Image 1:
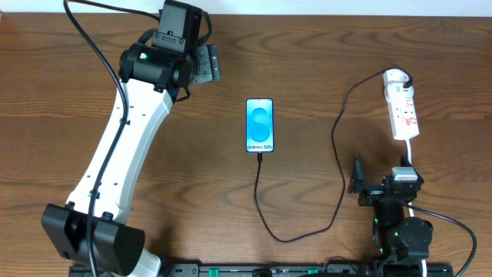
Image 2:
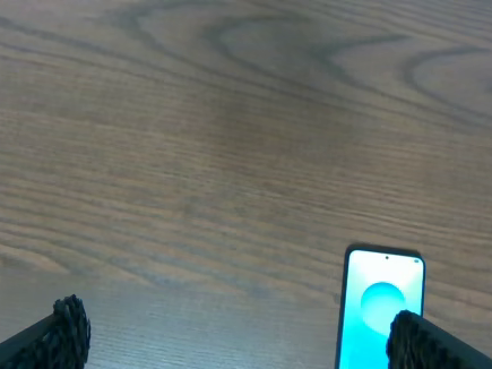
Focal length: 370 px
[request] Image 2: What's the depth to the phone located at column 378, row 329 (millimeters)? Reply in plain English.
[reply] The phone located at column 378, row 329 appears at a camera distance of 336 mm.
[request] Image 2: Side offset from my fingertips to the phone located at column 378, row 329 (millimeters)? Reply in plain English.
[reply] The side offset from the fingertips to the phone located at column 378, row 329 works out to 128 mm right.
